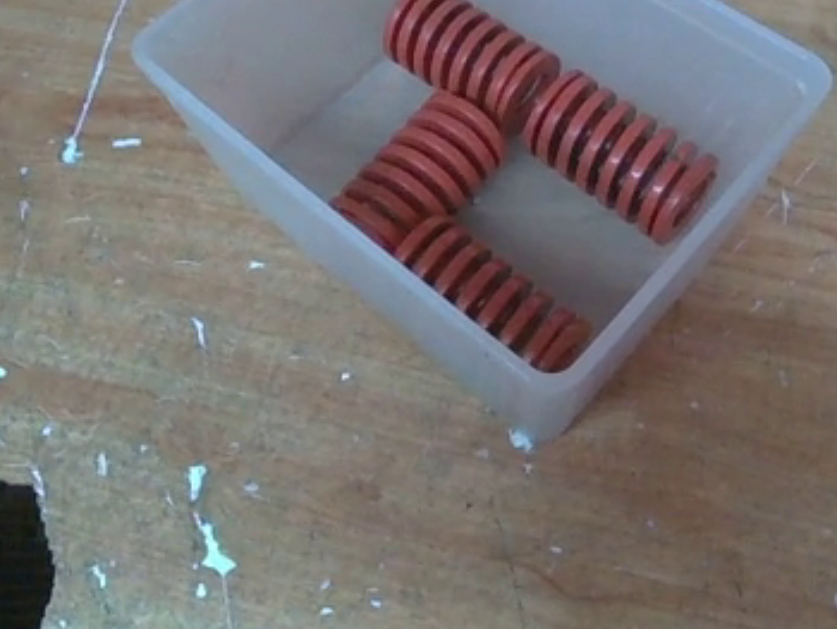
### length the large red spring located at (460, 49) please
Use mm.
53 mm

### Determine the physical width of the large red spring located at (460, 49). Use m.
0.026 m

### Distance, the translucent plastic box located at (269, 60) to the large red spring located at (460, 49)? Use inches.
2.3 in

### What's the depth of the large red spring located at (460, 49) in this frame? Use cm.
28.3 cm

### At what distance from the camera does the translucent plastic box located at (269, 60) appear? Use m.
0.277 m

